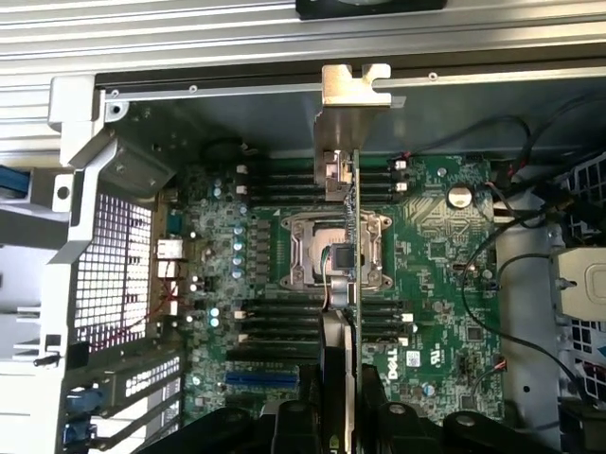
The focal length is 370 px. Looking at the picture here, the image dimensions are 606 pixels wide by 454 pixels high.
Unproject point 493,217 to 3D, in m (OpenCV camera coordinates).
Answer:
(0.174, -0.013, 0.337)

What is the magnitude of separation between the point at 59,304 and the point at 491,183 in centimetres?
32.9

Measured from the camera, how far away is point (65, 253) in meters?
0.22

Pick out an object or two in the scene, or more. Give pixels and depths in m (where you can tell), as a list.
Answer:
- CPU socket (304, 248): 0.346 m
- gpu (359, 228)

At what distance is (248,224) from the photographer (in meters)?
0.36

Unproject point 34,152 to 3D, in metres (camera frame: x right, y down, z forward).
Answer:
(-0.306, -0.090, 0.421)

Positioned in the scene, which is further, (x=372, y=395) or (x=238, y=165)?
(x=238, y=165)

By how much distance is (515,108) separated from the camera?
0.24 metres

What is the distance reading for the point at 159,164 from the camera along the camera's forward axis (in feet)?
0.98

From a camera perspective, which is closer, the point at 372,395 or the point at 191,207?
the point at 372,395

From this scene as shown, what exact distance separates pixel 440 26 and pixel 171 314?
397 mm

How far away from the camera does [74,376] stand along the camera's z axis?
9.16 inches

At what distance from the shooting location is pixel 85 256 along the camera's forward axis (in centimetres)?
24.6

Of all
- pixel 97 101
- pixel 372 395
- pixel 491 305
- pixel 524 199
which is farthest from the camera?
pixel 524 199

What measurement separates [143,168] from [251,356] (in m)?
0.19

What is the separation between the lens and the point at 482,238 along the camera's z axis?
0.34m

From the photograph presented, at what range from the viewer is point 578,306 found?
9.58 inches

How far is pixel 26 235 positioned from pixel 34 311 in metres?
0.08
